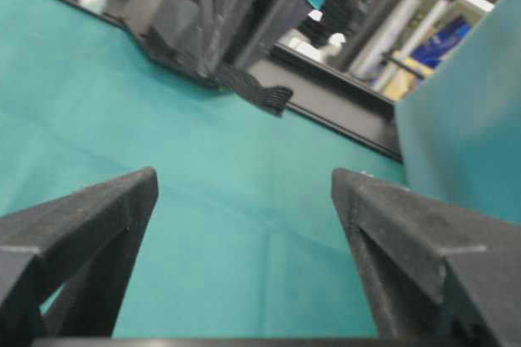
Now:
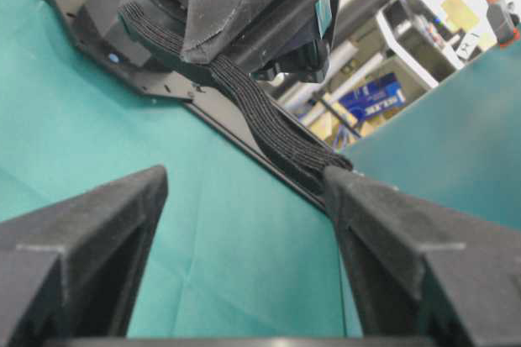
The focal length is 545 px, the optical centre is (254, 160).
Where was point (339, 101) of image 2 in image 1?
[410, 55]
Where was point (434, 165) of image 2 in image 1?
[483, 94]
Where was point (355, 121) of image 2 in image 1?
[429, 72]
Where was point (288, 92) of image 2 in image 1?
[358, 59]
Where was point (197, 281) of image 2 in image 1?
[282, 226]
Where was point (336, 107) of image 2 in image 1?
[408, 63]
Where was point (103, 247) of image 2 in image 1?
on the gripper
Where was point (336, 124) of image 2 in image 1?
[410, 79]
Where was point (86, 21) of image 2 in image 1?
[155, 37]
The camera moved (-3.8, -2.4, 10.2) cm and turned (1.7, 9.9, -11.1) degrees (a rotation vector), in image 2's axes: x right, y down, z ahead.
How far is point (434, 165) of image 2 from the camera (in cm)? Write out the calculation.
Match in image 1: (483, 94)
Lens distortion: small
Without the rotation = (483, 94) rotated by (-1.7, -9.9, 11.1) degrees = (385, 147)
Shift in x = 385 - 434 = -49 px
Pixels from centre = 385 - 254 = 131 px
Depth = (focal length · move right - pixels from centre · move ahead) / shift = (545 · (-3.8) - 131 · 10.2) / (-49) = (-2071 - 1336.2) / (-49) = -3407.2 / (-49) = 69.5 cm
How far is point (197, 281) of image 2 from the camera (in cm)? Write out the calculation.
Match in image 1: (282, 226)
Lens distortion: small
Without the rotation = (282, 226) rotated by (-1.7, -9.9, 11.1) degrees = (173, 238)
Shift in y = 238 - 281 = -43 px
Pixels from centre = 238 - 160 = 78 px
Depth = (focal length · move down - pixels from centre · move ahead) / shift = (545 · (-2.4) - 78 · 10.2) / (-43) = (-1308 - 795.6) / (-43) = -2103.6 / (-43) = 48.9 cm
